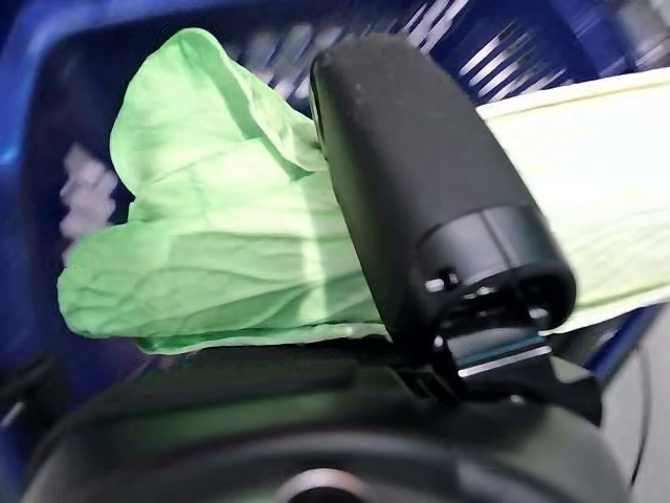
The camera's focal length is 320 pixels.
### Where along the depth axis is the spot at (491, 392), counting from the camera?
Approx. 52 millimetres

